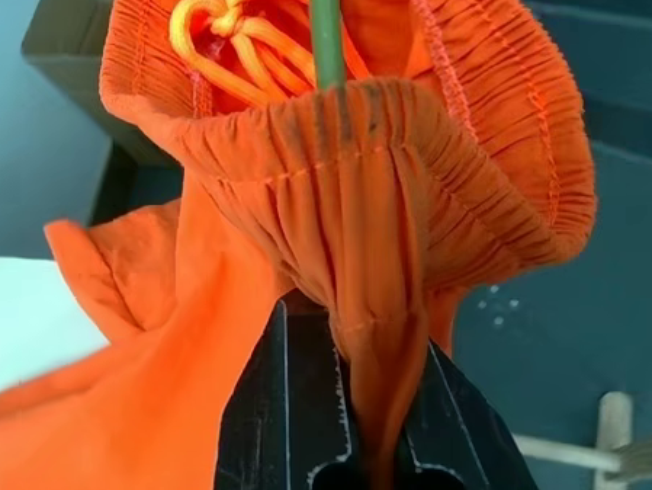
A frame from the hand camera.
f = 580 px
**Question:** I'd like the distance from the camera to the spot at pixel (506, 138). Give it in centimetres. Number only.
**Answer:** 11.2

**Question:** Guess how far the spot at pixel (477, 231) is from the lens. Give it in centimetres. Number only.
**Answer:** 7.8

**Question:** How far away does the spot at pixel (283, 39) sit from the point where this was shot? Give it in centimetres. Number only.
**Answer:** 11.7

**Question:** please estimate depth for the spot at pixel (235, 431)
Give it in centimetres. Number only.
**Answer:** 6.3

